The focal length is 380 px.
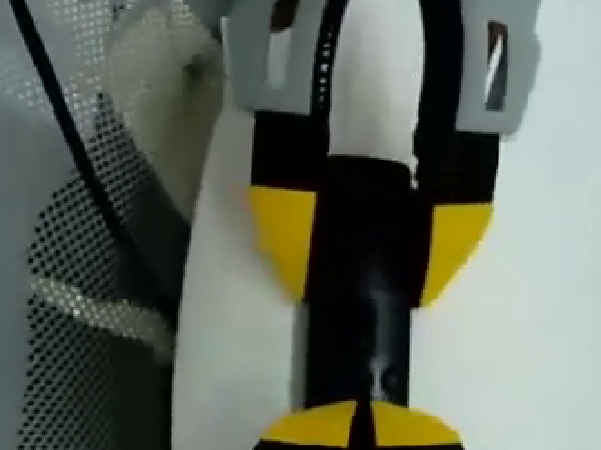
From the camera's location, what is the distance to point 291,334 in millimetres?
140

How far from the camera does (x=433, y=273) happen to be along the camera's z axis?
0.129 meters

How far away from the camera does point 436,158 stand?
11.0 cm

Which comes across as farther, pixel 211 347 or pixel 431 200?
pixel 211 347

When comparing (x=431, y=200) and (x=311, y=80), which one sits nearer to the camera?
(x=311, y=80)

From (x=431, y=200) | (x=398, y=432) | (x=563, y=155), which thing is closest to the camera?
(x=398, y=432)

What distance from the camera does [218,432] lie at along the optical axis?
0.424ft

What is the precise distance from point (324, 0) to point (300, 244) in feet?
0.244

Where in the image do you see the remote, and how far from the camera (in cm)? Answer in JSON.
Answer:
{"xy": [360, 329], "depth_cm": 13.2}

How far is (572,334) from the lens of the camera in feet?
0.446

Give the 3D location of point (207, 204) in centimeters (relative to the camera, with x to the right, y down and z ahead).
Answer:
(-3.8, -0.8, 15.4)

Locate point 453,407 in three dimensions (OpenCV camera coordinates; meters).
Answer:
(0.058, 0.074, 0.132)

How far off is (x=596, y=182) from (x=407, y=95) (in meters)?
0.112

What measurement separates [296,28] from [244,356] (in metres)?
0.112

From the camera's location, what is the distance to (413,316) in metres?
0.143

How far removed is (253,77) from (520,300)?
136 millimetres

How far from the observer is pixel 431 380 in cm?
13.5

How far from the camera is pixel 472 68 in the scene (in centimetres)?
9.2
